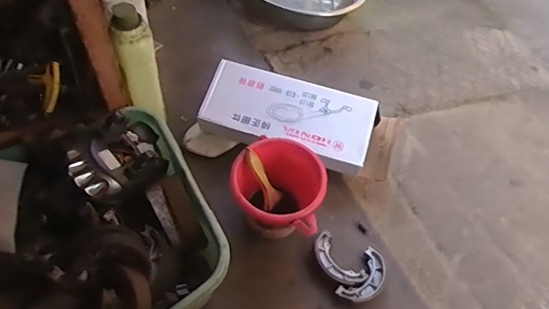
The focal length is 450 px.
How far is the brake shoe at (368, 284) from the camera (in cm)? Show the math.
Opposite edges: (379, 252), (344, 298)
Physical span across the view ~ 9.7 cm
Span in pixels = sqrt((379 - 344)**2 + (298 - 252)**2) = 58 px
Distance = focal length * physical span / span in pixels = 450 * 9.7 / 58 = 75.3 cm
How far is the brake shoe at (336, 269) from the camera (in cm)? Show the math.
Opposite edges: (319, 234), (363, 281)
Physical span across the view ~ 11.1 cm
Span in pixels = sqrt((363 - 319)**2 + (281 - 234)**2) = 64 px
Distance = focal length * physical span / span in pixels = 450 * 11.1 / 64 = 78.0 cm
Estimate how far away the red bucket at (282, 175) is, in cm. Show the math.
Opposite edges: (278, 137), (278, 238)
Physical span across the view ~ 16.9 cm
Span in pixels = 238 - 137 = 101 px
Distance = focal length * physical span / span in pixels = 450 * 16.9 / 101 = 75.3 cm
